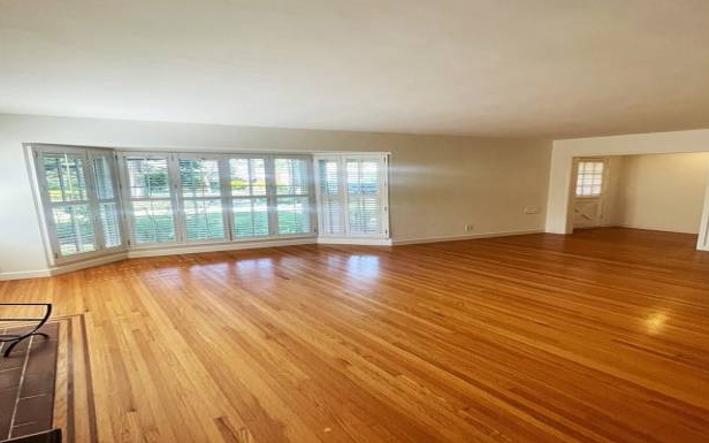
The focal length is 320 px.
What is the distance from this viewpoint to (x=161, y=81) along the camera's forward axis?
2.50 m

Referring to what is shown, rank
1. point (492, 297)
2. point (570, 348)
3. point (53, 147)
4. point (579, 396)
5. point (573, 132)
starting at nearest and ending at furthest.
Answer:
1. point (579, 396)
2. point (570, 348)
3. point (492, 297)
4. point (53, 147)
5. point (573, 132)

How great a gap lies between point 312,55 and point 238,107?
1917 millimetres

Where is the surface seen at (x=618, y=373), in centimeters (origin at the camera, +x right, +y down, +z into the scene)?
(180, 102, 223)

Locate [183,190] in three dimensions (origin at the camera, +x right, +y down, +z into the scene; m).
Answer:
(-3.00, -0.57, 5.54)

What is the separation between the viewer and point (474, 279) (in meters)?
4.32

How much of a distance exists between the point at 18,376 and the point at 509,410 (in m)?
3.29

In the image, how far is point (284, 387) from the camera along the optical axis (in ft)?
6.99

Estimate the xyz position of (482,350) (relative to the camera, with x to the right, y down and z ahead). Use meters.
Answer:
(1.00, 0.99, 2.54)

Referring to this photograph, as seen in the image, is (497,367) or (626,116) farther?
(626,116)

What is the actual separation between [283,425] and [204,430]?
426 millimetres

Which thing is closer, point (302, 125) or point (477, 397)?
point (477, 397)

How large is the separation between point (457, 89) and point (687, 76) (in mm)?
1702

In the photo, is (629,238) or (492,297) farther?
(629,238)

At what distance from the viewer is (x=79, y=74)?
231 cm

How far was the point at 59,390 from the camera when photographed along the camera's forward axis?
7.00 ft

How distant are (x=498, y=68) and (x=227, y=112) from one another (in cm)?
307

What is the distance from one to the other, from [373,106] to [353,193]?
2814 millimetres

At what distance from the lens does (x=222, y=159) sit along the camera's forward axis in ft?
18.6

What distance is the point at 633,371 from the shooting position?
2.25 meters

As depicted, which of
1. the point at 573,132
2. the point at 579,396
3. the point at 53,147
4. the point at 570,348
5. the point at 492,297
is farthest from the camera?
the point at 573,132

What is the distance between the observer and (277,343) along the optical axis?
2.67 metres

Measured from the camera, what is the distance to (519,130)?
5.62 metres
